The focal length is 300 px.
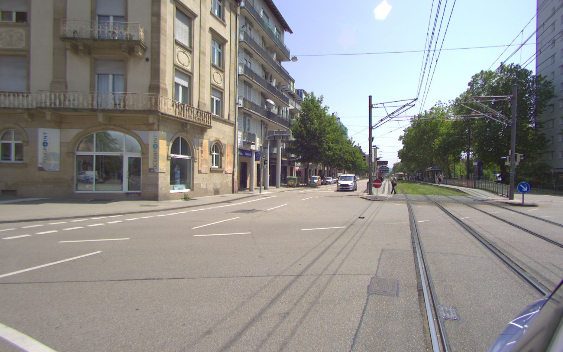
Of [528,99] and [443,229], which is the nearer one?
[443,229]

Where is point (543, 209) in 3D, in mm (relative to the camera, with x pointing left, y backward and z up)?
(-12371, -14302, -1498)

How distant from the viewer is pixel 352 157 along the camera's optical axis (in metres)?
74.2

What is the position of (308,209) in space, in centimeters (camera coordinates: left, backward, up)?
(-123, -1383, -150)

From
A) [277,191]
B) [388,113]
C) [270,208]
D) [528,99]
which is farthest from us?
[528,99]

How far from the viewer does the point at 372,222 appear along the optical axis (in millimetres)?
9675

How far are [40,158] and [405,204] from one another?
19830mm

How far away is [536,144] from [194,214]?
60973 mm

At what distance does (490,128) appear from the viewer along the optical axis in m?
53.5

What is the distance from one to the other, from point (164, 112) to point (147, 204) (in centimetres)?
483

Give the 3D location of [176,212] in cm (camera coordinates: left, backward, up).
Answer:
(470, -1338, -156)

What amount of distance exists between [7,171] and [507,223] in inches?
903

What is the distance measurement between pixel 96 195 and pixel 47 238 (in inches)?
389

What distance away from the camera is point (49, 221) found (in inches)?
407

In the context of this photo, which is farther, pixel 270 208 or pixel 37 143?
pixel 37 143

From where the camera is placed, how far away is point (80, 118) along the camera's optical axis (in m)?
16.2

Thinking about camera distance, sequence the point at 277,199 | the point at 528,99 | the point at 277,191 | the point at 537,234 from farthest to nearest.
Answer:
the point at 528,99 → the point at 277,191 → the point at 277,199 → the point at 537,234

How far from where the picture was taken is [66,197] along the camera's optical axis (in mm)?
16199

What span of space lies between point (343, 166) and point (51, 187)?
6485 cm

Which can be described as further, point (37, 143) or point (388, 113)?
point (388, 113)

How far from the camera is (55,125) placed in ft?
51.9

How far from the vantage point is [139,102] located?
15586 millimetres

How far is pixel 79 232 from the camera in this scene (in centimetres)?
811
